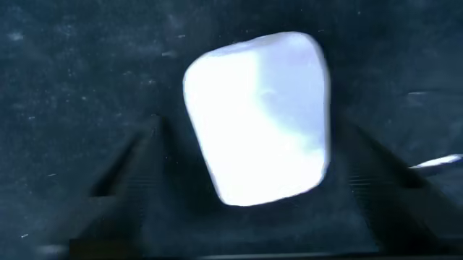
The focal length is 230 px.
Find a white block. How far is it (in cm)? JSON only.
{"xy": [257, 118], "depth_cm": 10.3}
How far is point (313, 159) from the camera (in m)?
0.120
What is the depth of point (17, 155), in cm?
12.0
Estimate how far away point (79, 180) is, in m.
0.132
